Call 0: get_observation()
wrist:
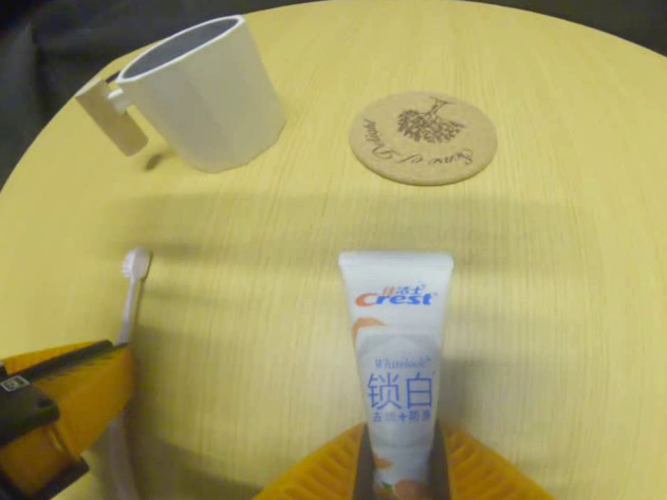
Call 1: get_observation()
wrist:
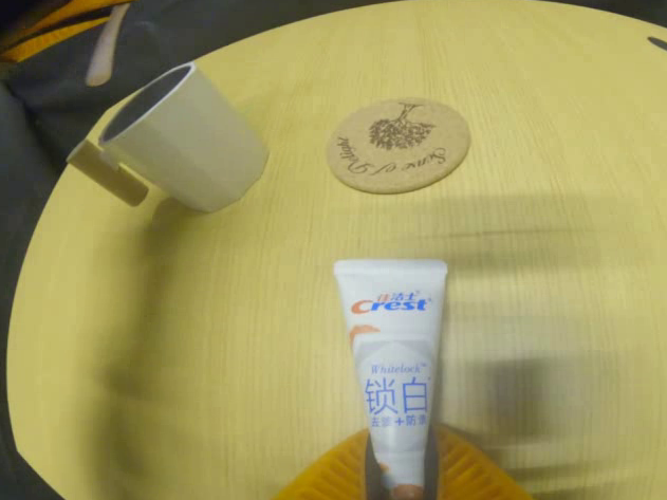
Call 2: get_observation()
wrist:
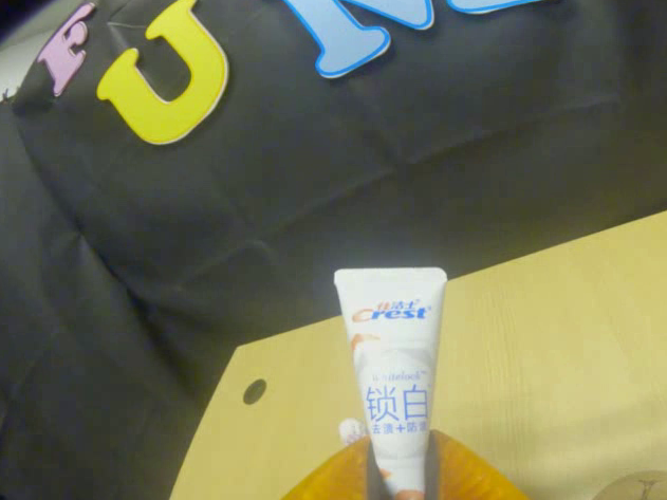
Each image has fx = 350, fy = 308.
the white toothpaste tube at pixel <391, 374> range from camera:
11.1 centimeters
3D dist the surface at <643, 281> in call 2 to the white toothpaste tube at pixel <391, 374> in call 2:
35.0 centimeters
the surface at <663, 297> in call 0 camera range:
12.0 centimeters
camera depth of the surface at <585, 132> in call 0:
18.3 centimeters
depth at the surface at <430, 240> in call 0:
16.5 centimeters
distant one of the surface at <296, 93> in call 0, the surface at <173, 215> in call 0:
The surface at <296, 93> in call 0
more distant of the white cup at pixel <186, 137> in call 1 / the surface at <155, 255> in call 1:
The surface at <155, 255> in call 1
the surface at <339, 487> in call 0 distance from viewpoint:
8.1 centimeters
